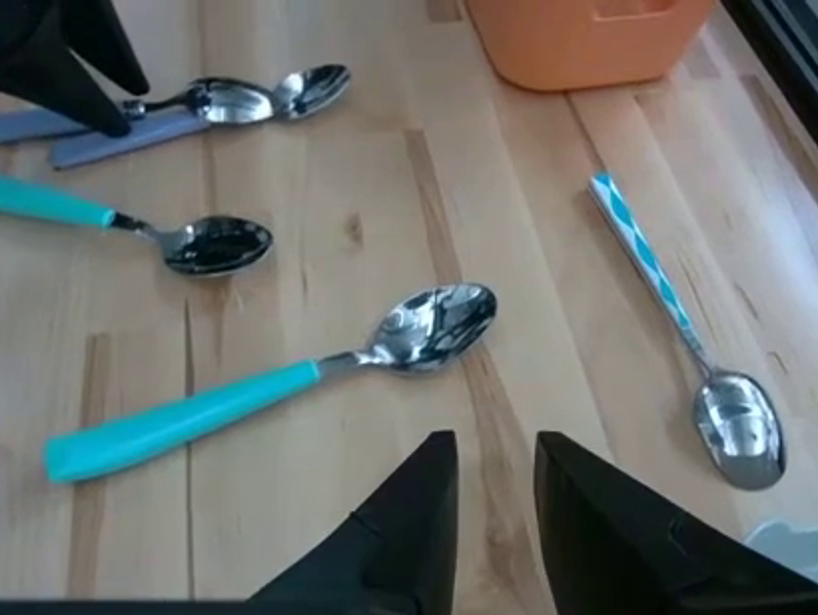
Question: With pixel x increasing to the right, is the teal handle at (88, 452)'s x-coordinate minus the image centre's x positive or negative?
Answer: negative

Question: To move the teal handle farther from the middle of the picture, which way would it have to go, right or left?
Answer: left

